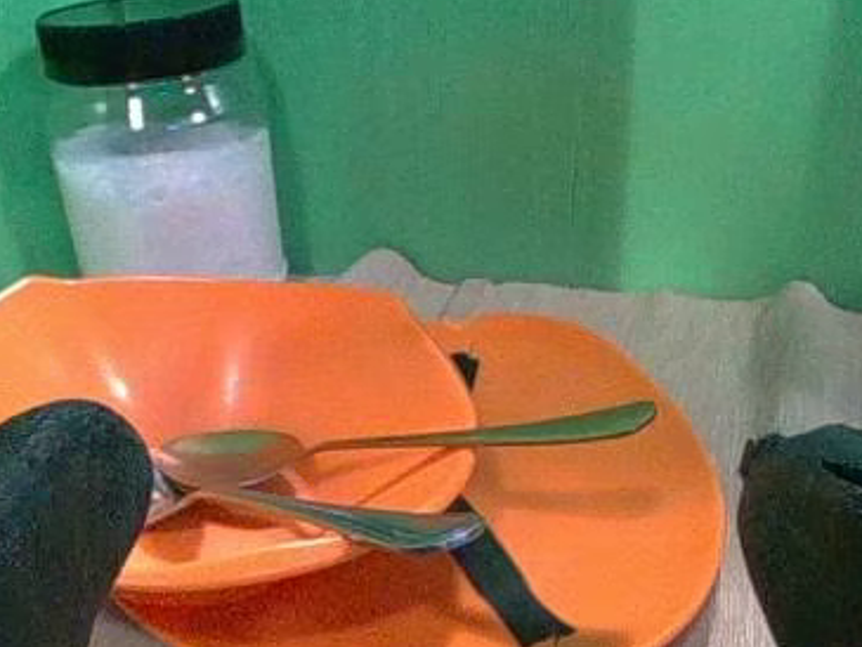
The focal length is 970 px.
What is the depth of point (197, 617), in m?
0.284
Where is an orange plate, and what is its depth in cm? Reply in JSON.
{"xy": [612, 525], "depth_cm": 31.1}
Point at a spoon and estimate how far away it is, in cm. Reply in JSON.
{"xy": [223, 459], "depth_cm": 33.9}
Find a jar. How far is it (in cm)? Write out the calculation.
Position in the image: (159, 142)
Opposite edges: (53, 155), (267, 128)
Size in the image = sqrt((267 - 53)**2 + (155 - 128)**2) = 216 px
Real size ~ 9.9 cm
Distance = focal length * real size / size in the image = 970 * 9.9 / 216 = 44.5 cm
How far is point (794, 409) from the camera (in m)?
0.379
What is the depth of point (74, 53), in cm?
40.6
